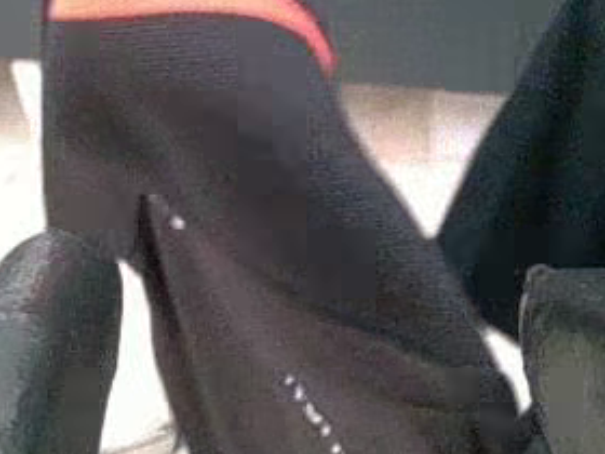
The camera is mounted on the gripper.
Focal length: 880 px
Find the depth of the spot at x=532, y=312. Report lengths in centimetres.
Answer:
About 10.4 centimetres
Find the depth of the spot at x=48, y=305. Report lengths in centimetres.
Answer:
About 8.0 centimetres
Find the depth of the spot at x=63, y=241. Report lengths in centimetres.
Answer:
About 10.3 centimetres
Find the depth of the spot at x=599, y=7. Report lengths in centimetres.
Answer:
About 31.2 centimetres
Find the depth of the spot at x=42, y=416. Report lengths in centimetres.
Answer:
About 6.7 centimetres
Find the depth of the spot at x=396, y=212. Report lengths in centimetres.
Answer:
About 10.8 centimetres
